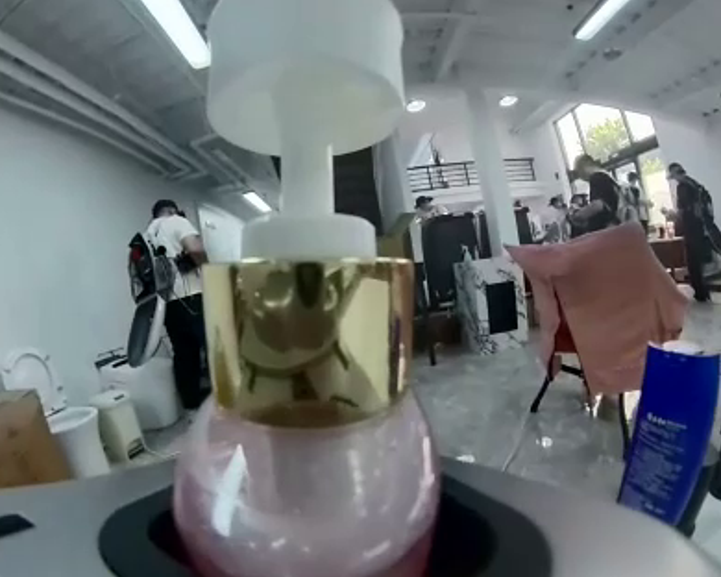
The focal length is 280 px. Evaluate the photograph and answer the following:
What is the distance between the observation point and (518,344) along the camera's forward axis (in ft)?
7.477

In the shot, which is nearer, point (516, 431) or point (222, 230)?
point (516, 431)

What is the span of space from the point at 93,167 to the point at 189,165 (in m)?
1.300

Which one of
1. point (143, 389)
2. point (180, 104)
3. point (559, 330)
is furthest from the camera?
point (180, 104)

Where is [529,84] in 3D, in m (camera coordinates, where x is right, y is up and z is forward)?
(1.960, 2.332, 2.618)

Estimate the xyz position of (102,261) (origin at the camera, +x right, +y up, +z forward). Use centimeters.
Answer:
(-218.5, 28.0, 180.8)

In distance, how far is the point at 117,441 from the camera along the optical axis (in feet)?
3.570

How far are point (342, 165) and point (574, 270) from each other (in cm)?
355.2

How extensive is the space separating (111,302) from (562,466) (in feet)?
10.278

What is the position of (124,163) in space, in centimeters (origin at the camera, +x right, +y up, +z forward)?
(-238.3, 136.5, 218.9)

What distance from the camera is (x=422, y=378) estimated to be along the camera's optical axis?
1.997m

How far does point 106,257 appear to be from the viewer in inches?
72.89

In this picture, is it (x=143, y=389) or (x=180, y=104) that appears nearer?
(x=143, y=389)

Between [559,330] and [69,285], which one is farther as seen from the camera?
[69,285]

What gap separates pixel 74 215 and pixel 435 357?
125.70 inches

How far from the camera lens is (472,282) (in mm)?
2314

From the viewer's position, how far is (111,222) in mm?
1970

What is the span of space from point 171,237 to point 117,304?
3.519ft

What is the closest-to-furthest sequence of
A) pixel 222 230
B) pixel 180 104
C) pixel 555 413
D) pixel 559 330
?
1. pixel 559 330
2. pixel 555 413
3. pixel 180 104
4. pixel 222 230

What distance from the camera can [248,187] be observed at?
426.4 centimetres

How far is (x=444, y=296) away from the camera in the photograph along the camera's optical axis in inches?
113.34

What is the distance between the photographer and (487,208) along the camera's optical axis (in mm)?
2801

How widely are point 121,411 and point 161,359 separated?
55.1 cm
